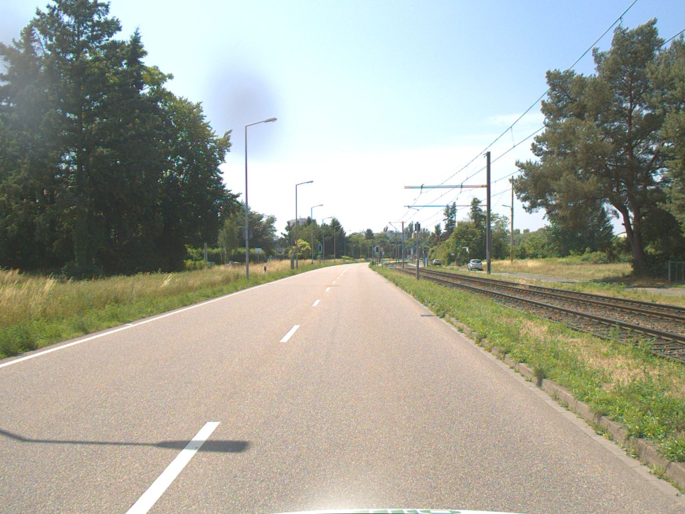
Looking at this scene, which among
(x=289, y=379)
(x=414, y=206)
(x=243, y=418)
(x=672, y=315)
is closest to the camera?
(x=243, y=418)

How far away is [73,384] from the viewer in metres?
8.16

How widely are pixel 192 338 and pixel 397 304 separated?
953cm

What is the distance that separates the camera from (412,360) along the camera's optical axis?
32.6 feet

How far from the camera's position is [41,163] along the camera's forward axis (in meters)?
46.7

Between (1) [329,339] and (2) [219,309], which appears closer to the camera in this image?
(1) [329,339]

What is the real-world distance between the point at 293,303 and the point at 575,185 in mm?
25627

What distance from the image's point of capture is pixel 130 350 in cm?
1092

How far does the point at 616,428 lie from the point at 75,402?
17.1 feet

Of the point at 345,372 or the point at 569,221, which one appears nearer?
the point at 345,372

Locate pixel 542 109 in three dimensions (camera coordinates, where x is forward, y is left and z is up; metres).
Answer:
(48.76, -14.29, 10.05)

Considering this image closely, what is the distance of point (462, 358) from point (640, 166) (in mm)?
36888

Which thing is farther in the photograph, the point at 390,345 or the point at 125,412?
the point at 390,345

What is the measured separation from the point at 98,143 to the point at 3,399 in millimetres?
42374

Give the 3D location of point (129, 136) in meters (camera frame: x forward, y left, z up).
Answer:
(50.20, 15.29, 8.24)

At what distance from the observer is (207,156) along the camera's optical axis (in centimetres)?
6590

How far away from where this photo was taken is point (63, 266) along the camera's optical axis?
49.7 meters

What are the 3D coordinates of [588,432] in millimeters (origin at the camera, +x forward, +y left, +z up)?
(5875, -2111, -1439)

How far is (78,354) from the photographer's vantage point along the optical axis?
1054 cm

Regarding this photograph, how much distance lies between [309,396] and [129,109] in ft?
146

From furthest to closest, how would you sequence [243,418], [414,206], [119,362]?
[414,206] > [119,362] > [243,418]

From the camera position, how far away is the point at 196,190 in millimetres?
65572

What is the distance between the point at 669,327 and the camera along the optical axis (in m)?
15.9
